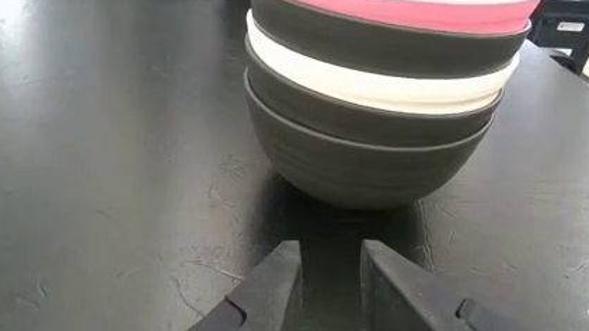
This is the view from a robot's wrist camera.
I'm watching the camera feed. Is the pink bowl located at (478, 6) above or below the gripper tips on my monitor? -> Above.
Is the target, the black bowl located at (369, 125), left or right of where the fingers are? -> Right.
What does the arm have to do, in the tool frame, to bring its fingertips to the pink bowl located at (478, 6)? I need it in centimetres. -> Right by 6.9 centimetres, up by 6.2 centimetres and forward by 10.9 centimetres.
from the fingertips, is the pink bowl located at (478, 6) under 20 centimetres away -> Yes.
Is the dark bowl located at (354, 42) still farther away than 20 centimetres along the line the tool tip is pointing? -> No.
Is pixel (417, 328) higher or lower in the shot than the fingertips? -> Lower.
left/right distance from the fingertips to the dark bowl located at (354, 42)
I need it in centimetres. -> Right by 1.8 centimetres.
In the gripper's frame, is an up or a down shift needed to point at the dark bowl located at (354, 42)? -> Up.
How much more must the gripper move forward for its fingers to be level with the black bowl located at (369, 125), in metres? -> 0.120 metres.
